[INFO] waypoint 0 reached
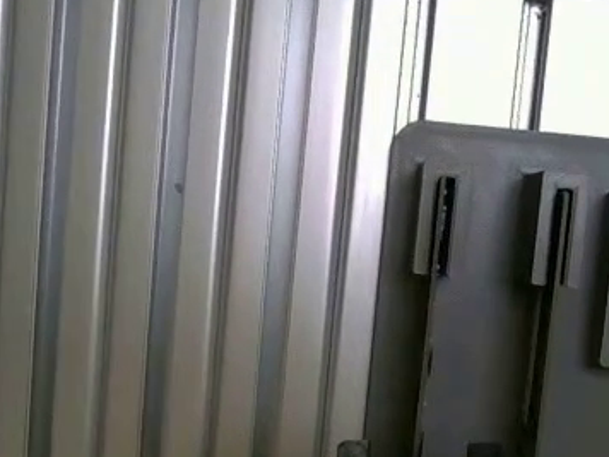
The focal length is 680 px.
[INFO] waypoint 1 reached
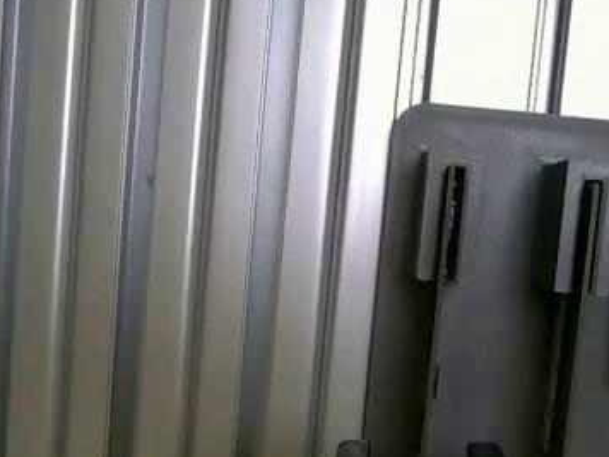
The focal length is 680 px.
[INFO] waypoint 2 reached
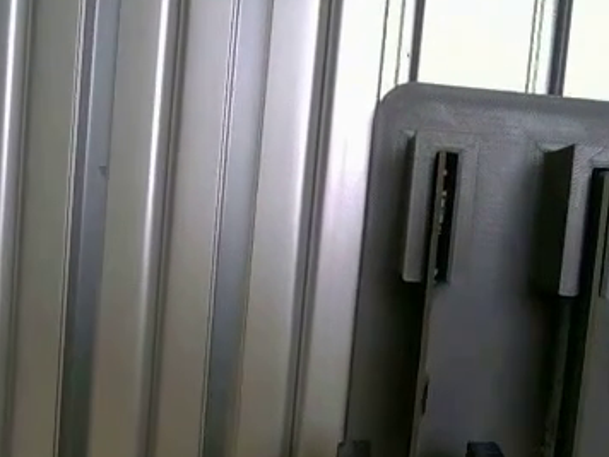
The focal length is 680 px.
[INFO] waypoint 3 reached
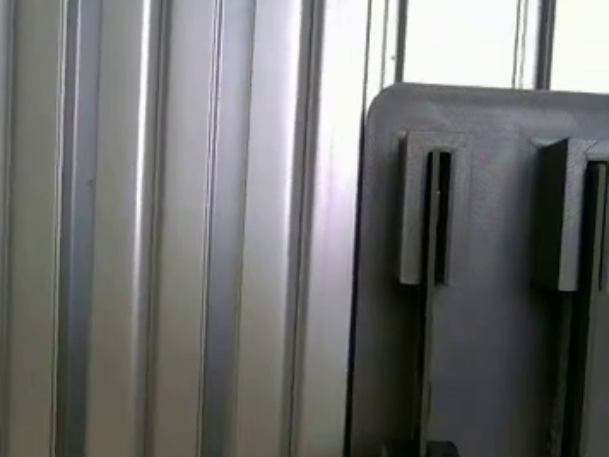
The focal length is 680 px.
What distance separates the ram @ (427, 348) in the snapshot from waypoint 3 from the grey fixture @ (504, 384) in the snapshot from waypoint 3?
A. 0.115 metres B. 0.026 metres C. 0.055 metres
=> B
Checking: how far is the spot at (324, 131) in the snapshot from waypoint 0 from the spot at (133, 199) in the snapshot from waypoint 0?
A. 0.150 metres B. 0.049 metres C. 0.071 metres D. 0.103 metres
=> C
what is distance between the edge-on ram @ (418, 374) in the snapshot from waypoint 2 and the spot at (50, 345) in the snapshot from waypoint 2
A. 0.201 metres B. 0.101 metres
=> B
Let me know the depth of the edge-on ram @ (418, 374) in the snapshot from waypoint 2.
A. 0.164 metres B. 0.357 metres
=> A
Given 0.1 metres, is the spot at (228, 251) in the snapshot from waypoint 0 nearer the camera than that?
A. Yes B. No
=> B
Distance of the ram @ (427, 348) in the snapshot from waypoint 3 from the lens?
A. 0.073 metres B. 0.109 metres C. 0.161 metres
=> C
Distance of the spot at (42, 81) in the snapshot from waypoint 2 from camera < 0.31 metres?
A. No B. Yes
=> B
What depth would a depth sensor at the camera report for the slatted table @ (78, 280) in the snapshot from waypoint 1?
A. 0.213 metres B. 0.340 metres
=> A
